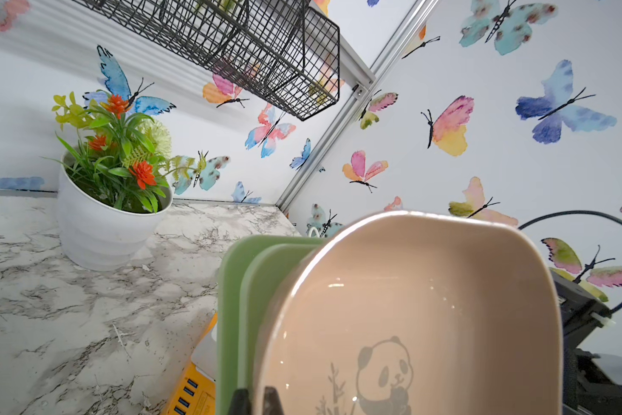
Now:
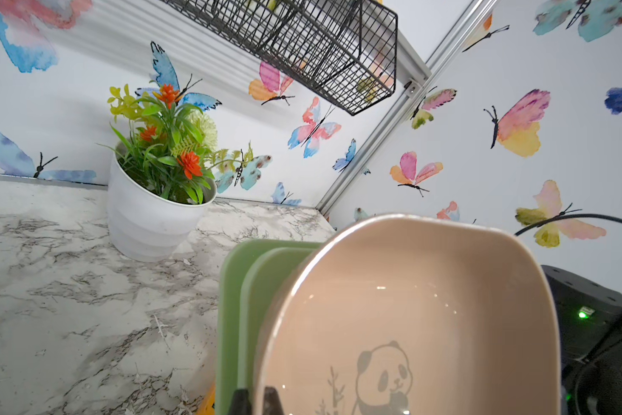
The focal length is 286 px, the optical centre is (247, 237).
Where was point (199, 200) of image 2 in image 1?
[154, 208]
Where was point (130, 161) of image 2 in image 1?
[79, 171]
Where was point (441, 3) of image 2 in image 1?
[381, 12]
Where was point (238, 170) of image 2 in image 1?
[196, 173]
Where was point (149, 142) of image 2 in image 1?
[99, 152]
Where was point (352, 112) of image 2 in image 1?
[302, 117]
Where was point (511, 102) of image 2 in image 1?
[443, 107]
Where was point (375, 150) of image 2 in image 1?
[329, 149]
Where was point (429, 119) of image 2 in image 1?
[375, 120]
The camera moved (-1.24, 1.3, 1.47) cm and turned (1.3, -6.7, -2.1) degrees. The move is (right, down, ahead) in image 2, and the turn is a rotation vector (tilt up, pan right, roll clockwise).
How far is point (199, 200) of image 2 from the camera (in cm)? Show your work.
Same point in image 1: (154, 208)
Lens distortion: small
Corrected for the turn = (154, 208) rotated by (-1.3, 6.7, 2.1) degrees = (191, 213)
Disparity in y = 213 - 200 = 13 px
Pixels from centre = 213 - 237 = -24 px
Depth = (focal length × move down - pixels from centre × move ahead) / disparity = (286 × 1.3 - (-24) × 1.47) / 13 = (371.8 - (-35.28)) / 13 = 407.08 / 13 = 31.3 cm
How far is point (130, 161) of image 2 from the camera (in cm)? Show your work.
Same point in image 1: (79, 171)
Lens distortion: small
Corrected for the turn = (79, 171) rotated by (-1.3, 6.7, 2.1) degrees = (124, 176)
Disparity in y = 176 - 161 = 15 px
Pixels from centre = 176 - 237 = -61 px
Depth = (focal length × move down - pixels from centre × move ahead) / disparity = (286 × 1.3 - (-61) × 1.47) / 15 = (371.8 - (-89.67)) / 15 = 461.47 / 15 = 30.8 cm
